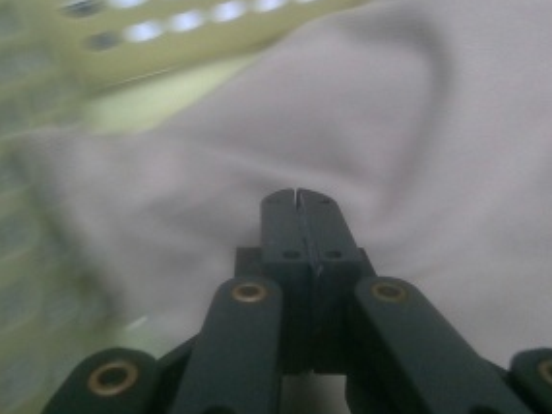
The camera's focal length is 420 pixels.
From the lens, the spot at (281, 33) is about 15.9 centimetres away.
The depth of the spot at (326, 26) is 16.0 centimetres.
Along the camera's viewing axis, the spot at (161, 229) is 11.0 centimetres out.
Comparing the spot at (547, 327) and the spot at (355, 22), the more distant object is the spot at (355, 22).
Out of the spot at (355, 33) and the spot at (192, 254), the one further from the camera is the spot at (355, 33).
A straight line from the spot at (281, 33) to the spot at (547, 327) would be 12.7 centimetres long.
